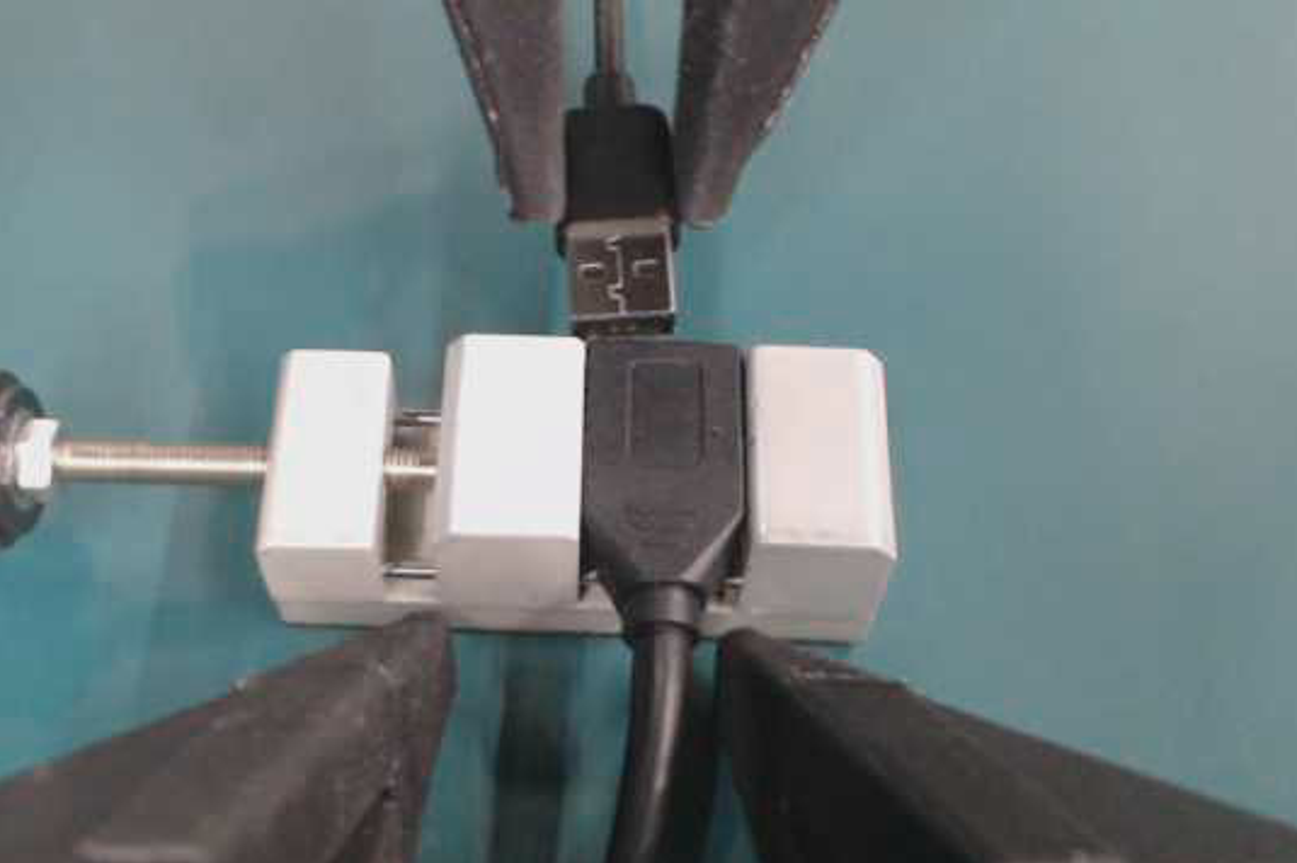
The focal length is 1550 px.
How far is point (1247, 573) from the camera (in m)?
0.172
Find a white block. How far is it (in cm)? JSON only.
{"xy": [808, 486], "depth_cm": 14.6}
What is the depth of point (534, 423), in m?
0.151
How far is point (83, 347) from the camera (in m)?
0.185
